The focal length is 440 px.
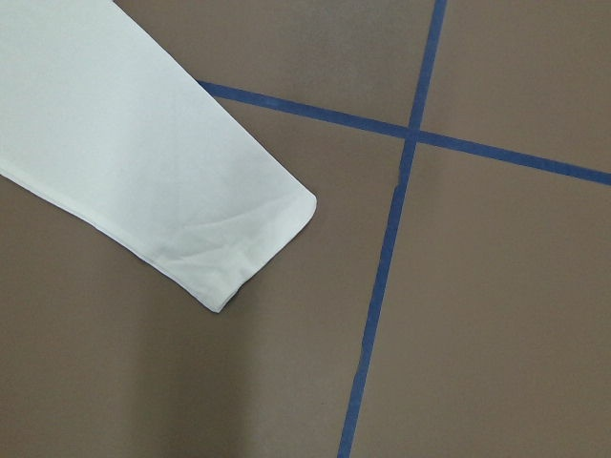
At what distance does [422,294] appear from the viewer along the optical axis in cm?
36.8

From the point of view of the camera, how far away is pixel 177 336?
360 mm

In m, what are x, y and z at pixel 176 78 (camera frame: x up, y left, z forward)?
(0.123, 0.107, 0.364)

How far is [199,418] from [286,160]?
0.22m

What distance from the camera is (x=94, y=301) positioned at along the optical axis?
14.11 inches

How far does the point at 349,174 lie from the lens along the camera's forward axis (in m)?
0.37

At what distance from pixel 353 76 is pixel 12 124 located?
282 millimetres

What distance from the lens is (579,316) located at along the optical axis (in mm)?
371

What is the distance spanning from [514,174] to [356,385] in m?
0.22

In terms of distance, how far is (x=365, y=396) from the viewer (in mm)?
364

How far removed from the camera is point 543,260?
371 millimetres

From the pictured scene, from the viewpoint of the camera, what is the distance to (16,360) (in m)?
0.35

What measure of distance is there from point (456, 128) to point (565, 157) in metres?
0.10

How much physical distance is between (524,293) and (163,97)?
341mm

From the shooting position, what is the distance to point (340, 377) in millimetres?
363

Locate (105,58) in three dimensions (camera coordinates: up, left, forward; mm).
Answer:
(139, 165, 363)

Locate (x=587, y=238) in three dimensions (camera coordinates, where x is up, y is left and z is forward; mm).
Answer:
(-9, -238, 373)

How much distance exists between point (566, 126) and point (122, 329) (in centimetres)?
40.7
